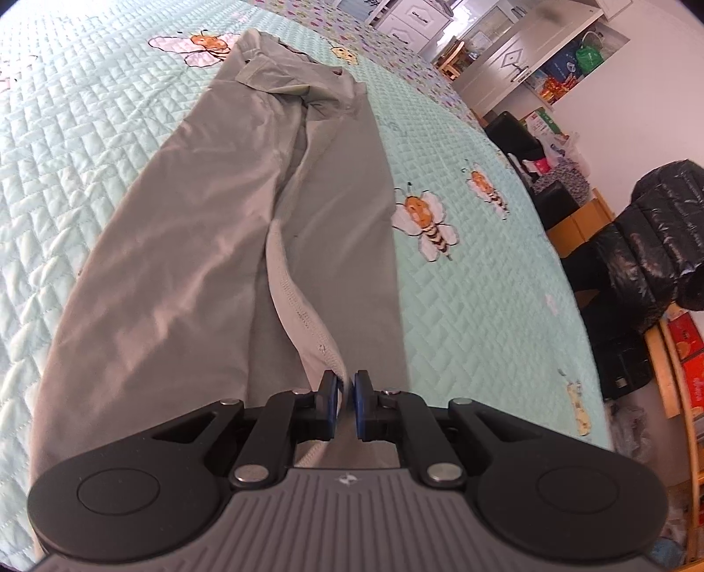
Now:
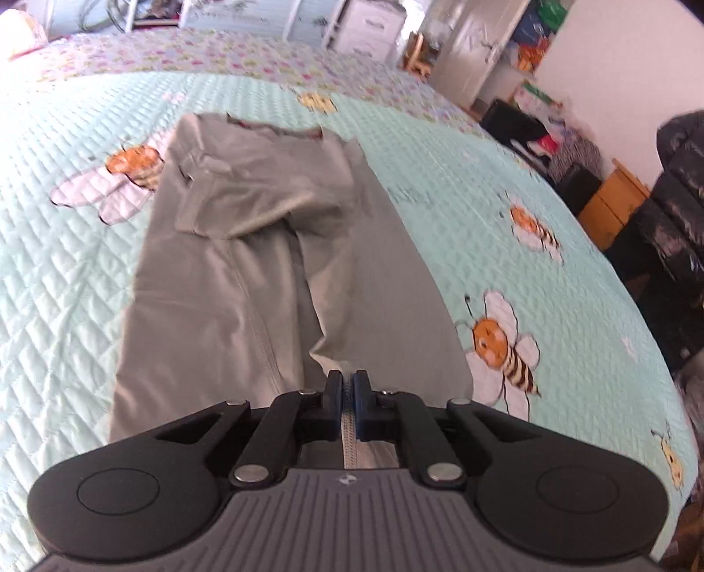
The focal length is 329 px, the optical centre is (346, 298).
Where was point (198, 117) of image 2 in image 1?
[259, 33]
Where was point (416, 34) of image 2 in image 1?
[458, 40]
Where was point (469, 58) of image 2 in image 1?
[497, 74]
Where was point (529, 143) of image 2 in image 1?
[525, 161]
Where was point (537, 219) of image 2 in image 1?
[495, 189]
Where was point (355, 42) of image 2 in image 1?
[396, 27]
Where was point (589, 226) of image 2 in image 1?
[555, 238]
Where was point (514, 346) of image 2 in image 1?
[436, 225]
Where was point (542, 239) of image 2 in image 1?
[493, 199]
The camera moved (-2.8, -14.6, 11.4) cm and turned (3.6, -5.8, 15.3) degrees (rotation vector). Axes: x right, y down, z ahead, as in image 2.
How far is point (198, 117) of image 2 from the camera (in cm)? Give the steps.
Same point in image 1: (259, 33)
Lens distortion: too large to triangulate
Depth ≈ 33.7 cm
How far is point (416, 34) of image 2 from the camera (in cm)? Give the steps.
Same point in image 1: (458, 40)
Lens distortion: too large to triangulate
Depth ≈ 274.3 cm
